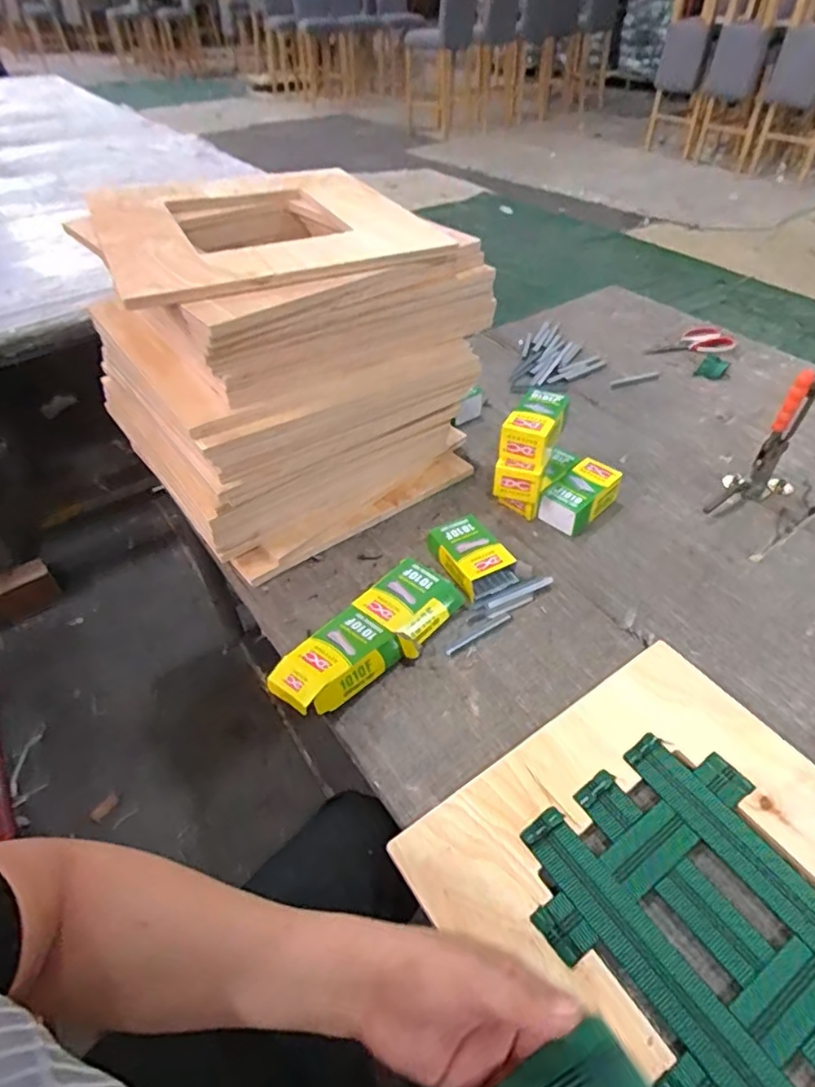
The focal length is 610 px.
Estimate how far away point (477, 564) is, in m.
0.820
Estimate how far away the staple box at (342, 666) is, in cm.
71.1
